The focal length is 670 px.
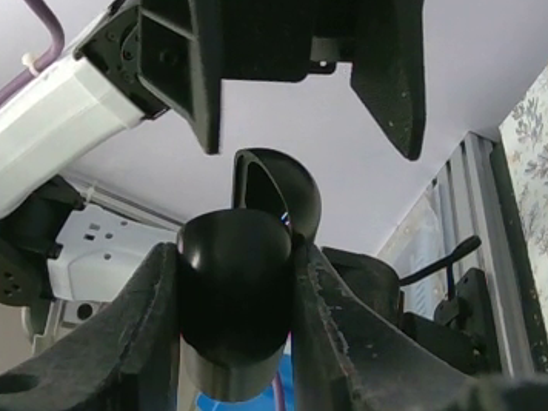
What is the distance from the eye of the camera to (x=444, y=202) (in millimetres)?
732

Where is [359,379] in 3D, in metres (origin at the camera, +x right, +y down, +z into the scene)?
(0.009, 0.019, 0.073)

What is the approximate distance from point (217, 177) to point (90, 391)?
76.2 centimetres

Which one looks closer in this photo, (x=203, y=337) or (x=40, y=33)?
(x=203, y=337)

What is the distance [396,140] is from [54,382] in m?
0.13

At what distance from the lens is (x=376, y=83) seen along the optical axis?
19.7 cm

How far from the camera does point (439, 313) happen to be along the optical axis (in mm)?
613

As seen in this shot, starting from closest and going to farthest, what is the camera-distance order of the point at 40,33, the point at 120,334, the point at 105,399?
the point at 105,399, the point at 120,334, the point at 40,33

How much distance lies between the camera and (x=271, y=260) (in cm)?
13.0

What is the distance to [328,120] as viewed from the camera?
76.7 cm

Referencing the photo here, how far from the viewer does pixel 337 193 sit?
82.7cm

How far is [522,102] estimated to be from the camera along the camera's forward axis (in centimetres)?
65.1

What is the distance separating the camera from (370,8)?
0.20 meters

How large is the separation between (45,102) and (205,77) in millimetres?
236

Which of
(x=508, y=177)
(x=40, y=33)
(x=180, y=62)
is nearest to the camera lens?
(x=180, y=62)

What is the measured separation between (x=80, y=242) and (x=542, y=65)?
0.49 m

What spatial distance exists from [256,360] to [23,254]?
0.38 m

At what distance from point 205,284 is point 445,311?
0.51 metres

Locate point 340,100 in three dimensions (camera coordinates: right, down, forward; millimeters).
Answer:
(74, -118, 748)

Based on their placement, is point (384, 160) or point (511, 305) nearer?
point (511, 305)

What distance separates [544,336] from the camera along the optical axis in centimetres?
48.0

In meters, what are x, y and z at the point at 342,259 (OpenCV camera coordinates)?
(0.052, 0.041, 0.519)

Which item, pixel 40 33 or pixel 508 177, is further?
pixel 40 33
